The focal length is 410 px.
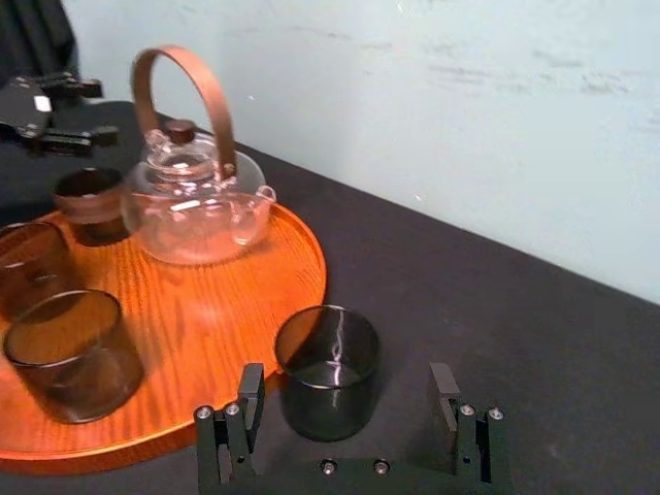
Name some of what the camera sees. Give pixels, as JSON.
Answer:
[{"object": "glass", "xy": [328, 374]}]

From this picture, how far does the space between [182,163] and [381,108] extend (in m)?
0.232

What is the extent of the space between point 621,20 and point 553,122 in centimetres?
8.3

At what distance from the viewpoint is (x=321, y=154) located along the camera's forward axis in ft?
1.828

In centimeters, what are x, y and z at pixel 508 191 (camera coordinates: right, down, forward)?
(17.9, -6.3, 41.0)

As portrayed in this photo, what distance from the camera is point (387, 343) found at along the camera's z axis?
1.044 ft

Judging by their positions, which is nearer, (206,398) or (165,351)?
(206,398)

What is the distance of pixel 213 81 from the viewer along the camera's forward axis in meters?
0.320

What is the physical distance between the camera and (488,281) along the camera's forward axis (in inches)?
15.04

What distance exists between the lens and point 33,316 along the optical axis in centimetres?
26.0

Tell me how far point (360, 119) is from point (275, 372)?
1.087 ft

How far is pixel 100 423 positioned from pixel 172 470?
61mm

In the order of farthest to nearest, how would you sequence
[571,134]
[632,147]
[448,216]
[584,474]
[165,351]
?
[448,216], [571,134], [632,147], [165,351], [584,474]

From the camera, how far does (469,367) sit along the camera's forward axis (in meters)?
0.300

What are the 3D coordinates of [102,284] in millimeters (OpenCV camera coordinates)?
(-210, 28, 369)

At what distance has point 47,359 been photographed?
0.277 metres

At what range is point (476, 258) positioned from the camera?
0.411 meters

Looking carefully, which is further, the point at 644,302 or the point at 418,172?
the point at 418,172
